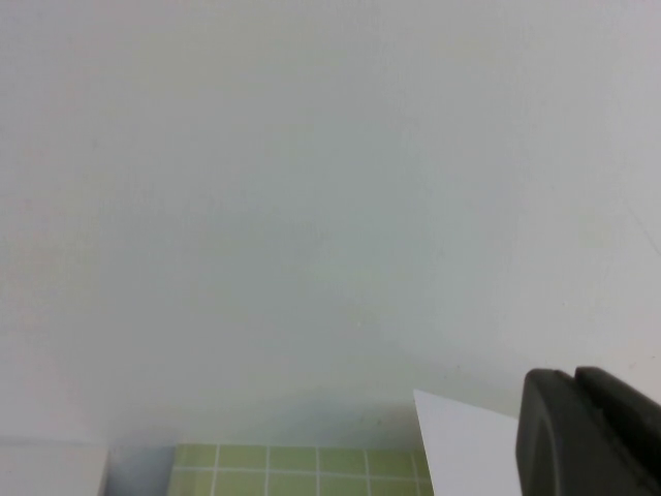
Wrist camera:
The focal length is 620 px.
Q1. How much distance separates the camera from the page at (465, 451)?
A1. About 534 mm

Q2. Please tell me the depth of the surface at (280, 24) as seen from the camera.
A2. About 429 mm

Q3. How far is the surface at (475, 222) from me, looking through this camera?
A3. About 536 mm

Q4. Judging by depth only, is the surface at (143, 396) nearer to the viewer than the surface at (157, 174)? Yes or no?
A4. No

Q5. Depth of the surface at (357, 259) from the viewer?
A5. About 536 mm

